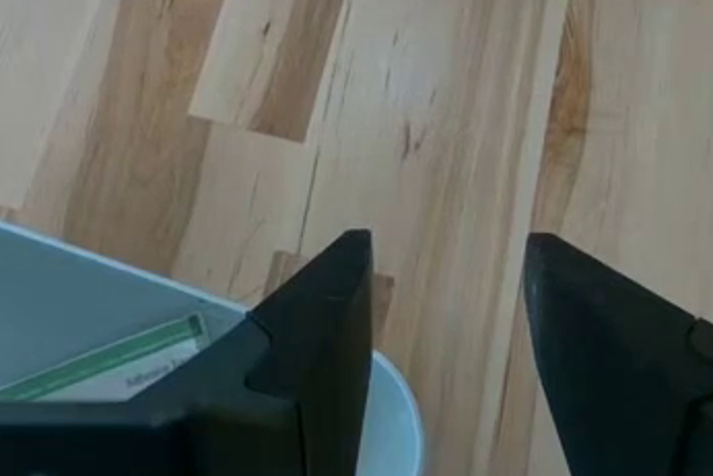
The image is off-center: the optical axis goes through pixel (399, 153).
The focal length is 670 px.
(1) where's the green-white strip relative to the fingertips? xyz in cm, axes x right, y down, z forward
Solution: [-8.2, 4.0, 11.1]
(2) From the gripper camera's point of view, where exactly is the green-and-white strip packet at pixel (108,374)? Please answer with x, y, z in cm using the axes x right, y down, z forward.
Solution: [-9.5, 7.2, 21.9]
